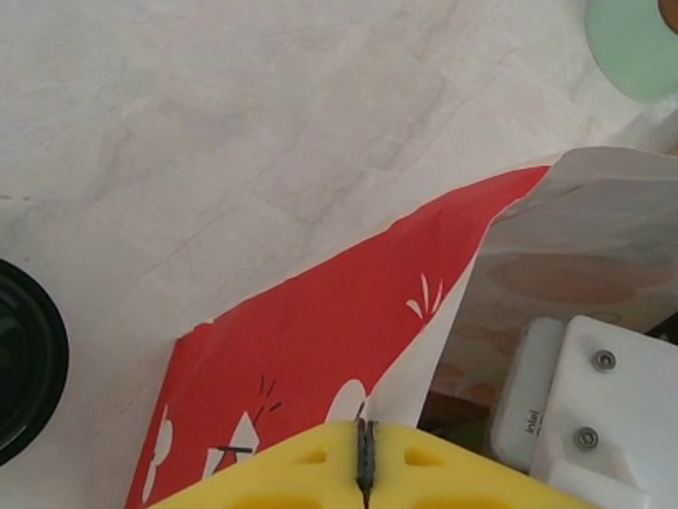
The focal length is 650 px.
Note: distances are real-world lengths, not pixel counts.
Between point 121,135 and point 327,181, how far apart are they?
117 millimetres

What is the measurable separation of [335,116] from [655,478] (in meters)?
0.292

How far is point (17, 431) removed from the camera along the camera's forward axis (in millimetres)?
269

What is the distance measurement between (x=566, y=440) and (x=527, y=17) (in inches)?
16.45

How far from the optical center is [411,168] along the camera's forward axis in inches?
16.20

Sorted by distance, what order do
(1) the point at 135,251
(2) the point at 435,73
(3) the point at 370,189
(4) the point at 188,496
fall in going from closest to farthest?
1. (4) the point at 188,496
2. (1) the point at 135,251
3. (3) the point at 370,189
4. (2) the point at 435,73

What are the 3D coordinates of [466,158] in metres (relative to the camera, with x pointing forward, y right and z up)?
(0.432, 0.086, 0.065)

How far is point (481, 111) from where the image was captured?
0.448 m

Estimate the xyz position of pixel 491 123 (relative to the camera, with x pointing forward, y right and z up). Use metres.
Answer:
(0.449, 0.107, 0.092)

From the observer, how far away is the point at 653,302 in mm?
206

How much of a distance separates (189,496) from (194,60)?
33.0 centimetres

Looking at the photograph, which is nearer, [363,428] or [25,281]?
[363,428]

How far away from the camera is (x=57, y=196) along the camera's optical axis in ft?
1.049

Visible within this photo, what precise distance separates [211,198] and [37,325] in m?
0.113

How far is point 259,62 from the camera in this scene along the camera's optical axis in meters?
0.383

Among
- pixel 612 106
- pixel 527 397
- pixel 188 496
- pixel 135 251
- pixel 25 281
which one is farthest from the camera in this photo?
pixel 612 106

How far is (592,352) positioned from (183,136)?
0.256m

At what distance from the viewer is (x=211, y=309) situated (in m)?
0.339

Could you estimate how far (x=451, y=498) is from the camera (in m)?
0.073

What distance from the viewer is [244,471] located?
3.05 inches

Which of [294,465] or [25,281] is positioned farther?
[25,281]

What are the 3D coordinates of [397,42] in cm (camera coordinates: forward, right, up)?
(43.0, 3.9, 14.3)

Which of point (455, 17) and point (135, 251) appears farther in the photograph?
point (455, 17)
